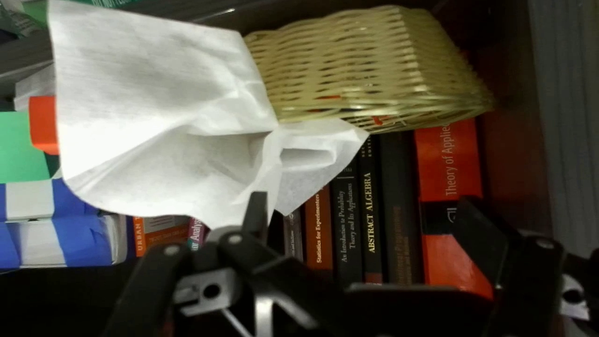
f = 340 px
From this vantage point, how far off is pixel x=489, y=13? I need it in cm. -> 22.7 centimetres
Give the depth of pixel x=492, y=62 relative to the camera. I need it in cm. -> 23.3 centimetres
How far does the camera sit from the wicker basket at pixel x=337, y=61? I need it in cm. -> 18.3 centimetres
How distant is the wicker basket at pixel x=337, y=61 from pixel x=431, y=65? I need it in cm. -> 5.0 centimetres
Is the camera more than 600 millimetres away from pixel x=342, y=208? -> no
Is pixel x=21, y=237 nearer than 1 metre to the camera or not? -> yes
